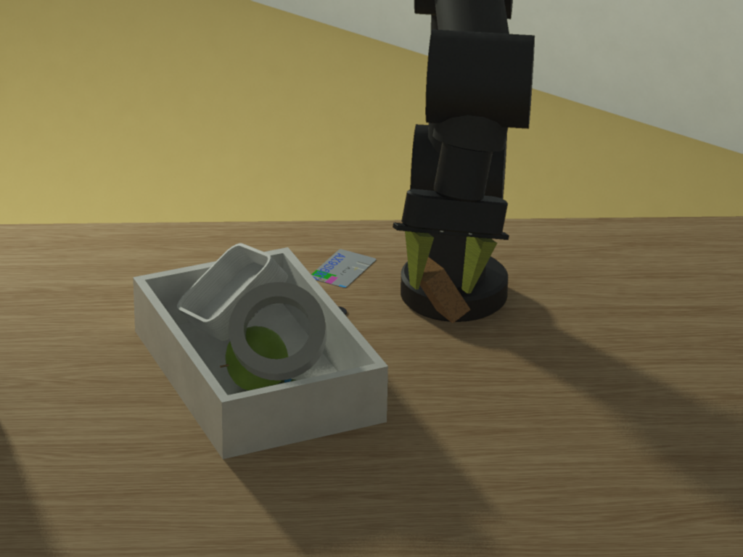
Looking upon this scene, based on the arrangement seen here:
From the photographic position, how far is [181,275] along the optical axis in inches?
112.41

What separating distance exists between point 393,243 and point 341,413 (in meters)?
0.45

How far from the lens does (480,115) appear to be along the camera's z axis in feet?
8.26

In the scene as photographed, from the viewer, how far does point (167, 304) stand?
9.404 feet

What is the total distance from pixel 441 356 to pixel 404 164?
2.35 meters

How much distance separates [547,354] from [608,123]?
257.1 centimetres

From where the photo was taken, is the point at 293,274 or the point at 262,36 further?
the point at 262,36

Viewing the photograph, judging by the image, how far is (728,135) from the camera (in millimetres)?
5244

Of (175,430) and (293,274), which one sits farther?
(293,274)

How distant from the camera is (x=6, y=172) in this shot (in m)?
5.10

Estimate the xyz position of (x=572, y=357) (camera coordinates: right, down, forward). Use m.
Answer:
(0.241, 0.094, 2.844)

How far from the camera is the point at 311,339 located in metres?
2.69

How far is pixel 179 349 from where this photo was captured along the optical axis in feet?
8.91

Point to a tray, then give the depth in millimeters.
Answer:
[228,288], 2849 millimeters

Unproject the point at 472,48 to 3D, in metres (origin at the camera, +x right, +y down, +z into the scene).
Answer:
(0.107, -0.243, 2.507)

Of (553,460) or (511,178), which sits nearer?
(553,460)

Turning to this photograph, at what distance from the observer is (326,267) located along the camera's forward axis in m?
3.02

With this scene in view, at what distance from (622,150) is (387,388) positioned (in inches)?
103.98
